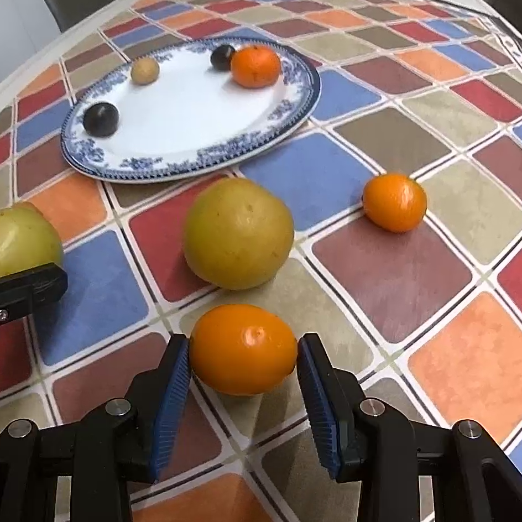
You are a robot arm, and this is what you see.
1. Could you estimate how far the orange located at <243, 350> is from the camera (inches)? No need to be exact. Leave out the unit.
4
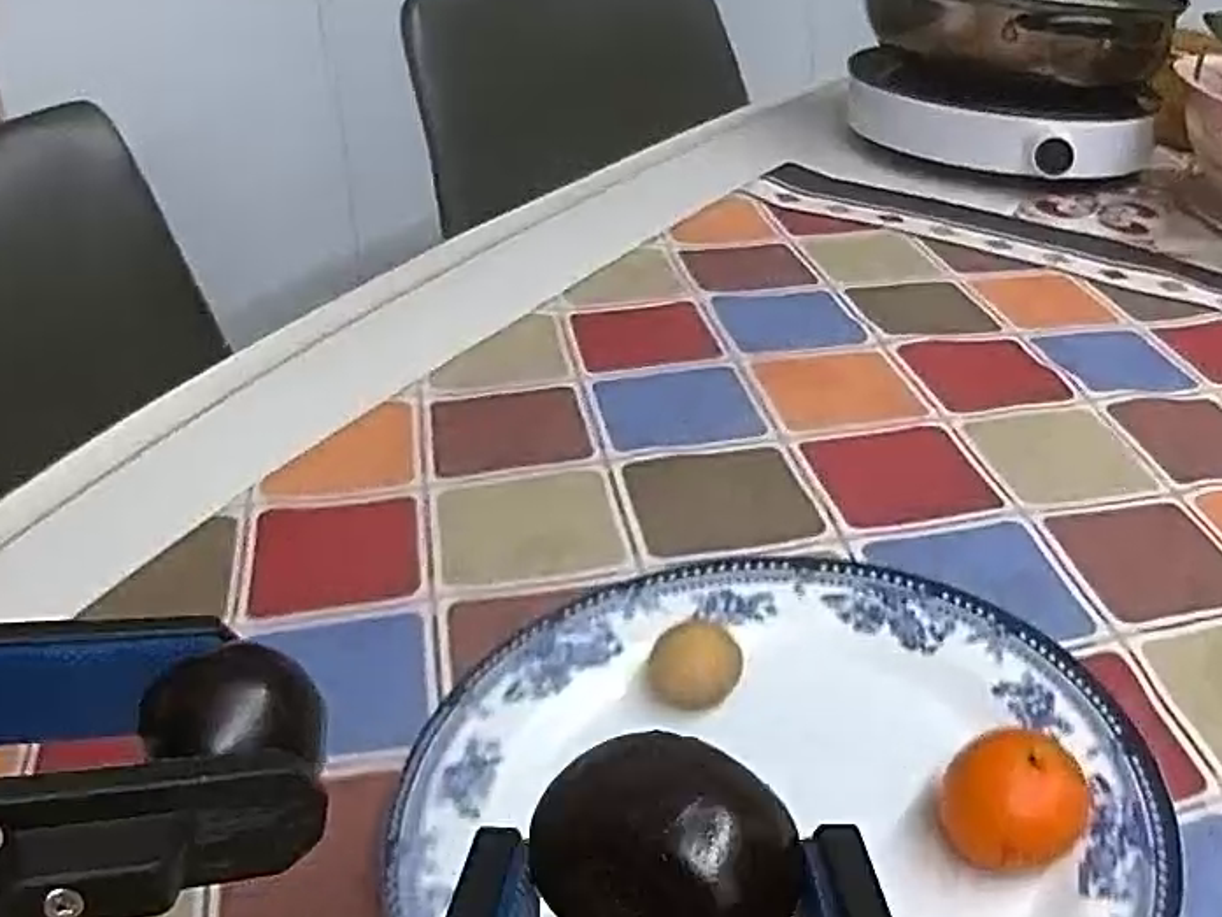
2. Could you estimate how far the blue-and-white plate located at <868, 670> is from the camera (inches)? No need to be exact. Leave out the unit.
13
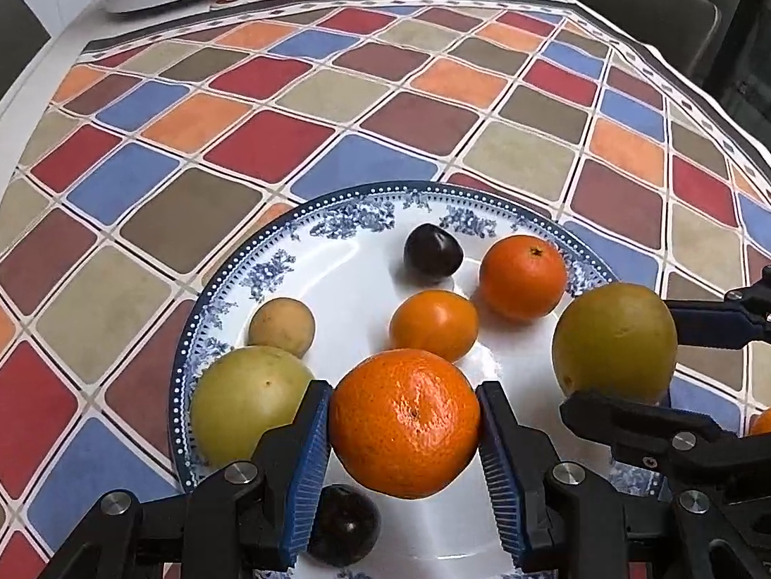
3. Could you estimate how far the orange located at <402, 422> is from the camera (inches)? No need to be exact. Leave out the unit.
4
